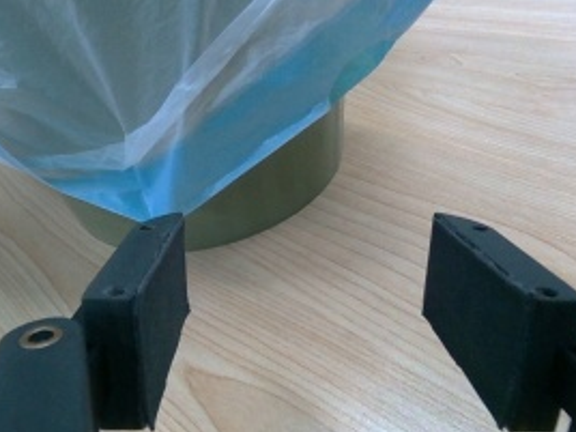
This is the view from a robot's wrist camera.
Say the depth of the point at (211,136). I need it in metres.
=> 0.162
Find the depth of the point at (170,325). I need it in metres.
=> 0.092
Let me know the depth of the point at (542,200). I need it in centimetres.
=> 21.5
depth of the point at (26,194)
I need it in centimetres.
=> 28.4
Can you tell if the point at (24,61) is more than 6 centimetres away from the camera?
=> Yes
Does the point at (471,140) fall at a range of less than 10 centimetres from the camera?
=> No
